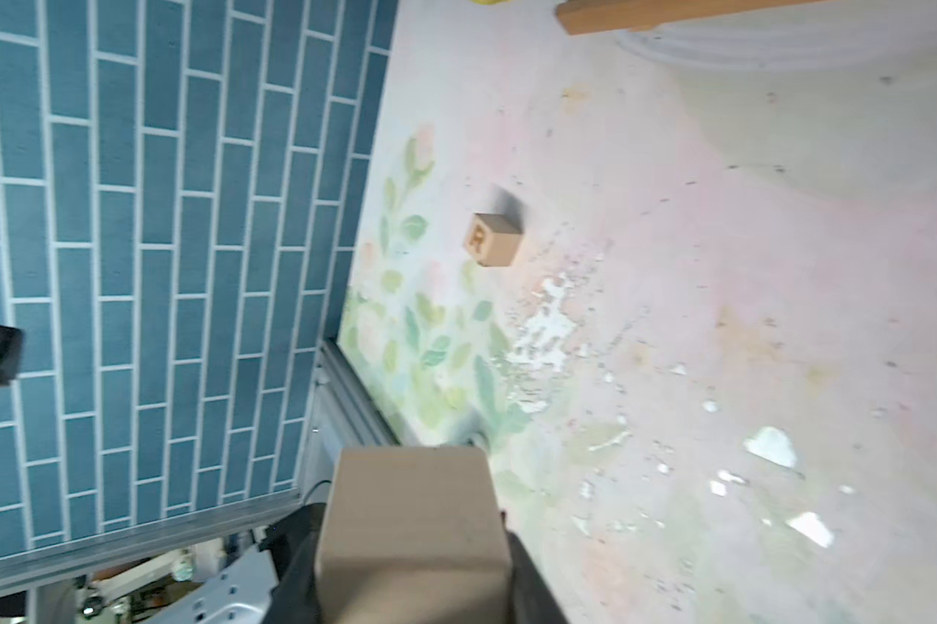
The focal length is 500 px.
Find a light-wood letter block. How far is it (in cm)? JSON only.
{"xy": [412, 546], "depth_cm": 7.6}
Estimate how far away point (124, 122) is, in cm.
50.8
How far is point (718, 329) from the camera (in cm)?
26.8
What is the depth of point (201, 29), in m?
0.508
